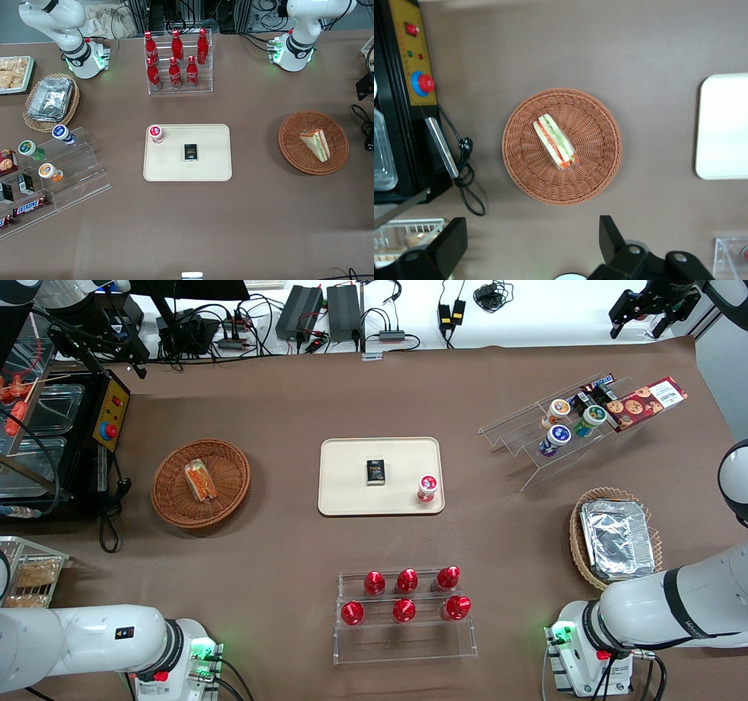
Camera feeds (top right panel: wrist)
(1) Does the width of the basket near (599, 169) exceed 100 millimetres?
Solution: yes
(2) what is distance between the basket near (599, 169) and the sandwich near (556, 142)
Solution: 151 millimetres
